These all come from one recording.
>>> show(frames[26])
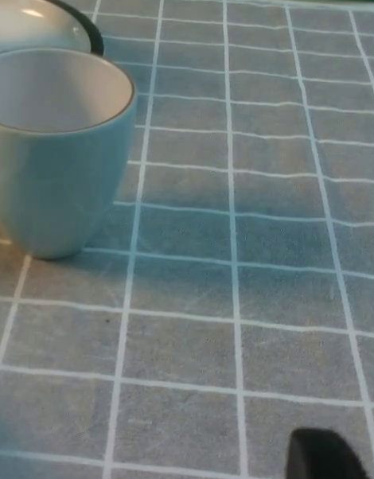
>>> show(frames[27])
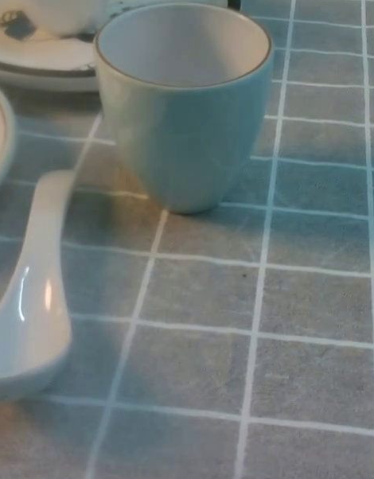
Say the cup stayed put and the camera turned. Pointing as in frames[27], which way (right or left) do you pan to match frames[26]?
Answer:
right
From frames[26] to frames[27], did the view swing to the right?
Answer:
no
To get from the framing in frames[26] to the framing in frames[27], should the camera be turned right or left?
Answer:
left
